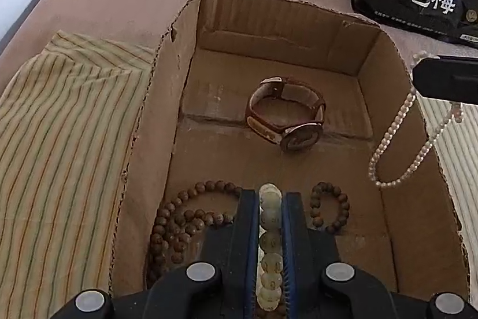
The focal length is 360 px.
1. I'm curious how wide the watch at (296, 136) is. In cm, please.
5.9 centimetres
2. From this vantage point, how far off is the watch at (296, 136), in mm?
245 millimetres
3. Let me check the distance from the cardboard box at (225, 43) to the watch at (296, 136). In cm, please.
11.4 centimetres
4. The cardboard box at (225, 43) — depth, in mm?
307 millimetres
